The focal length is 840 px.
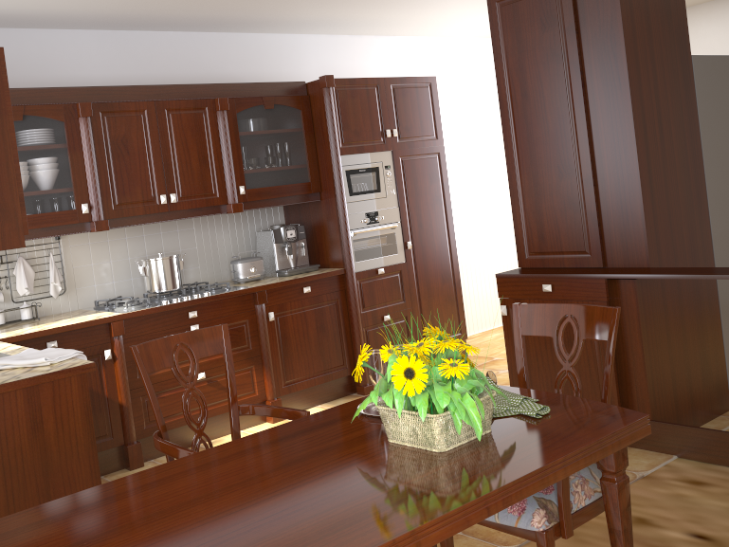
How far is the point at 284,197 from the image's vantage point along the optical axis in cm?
523

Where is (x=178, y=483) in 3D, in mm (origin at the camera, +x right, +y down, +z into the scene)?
(-388, 436, 1772)

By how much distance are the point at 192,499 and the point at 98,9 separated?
3495mm

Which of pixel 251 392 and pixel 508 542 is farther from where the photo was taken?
pixel 251 392

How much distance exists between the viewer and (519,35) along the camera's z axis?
4079mm

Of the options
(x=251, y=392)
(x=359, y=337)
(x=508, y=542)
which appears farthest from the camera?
(x=359, y=337)

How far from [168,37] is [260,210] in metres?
1.28

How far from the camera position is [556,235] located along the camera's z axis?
4120mm

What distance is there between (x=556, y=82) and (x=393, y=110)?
1.83m

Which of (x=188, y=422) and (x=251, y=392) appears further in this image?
(x=251, y=392)

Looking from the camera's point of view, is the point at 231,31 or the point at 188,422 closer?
the point at 188,422

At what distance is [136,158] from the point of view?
456 cm

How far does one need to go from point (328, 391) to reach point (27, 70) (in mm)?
2617

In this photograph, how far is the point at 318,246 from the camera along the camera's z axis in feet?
18.1

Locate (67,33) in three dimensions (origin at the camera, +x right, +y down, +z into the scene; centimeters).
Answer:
(-174, -140, 477)

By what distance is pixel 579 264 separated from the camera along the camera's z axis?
4.05 metres

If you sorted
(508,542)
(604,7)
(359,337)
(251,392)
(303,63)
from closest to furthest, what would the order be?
(508,542) → (604,7) → (251,392) → (359,337) → (303,63)

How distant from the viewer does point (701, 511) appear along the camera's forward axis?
3.16 meters

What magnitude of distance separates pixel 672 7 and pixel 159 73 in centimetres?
300

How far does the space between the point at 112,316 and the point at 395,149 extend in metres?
2.28

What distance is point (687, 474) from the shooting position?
3.52 meters

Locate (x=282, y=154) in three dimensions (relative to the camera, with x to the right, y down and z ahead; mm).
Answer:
(-511, -742, 5199)

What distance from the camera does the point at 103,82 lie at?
4913 mm
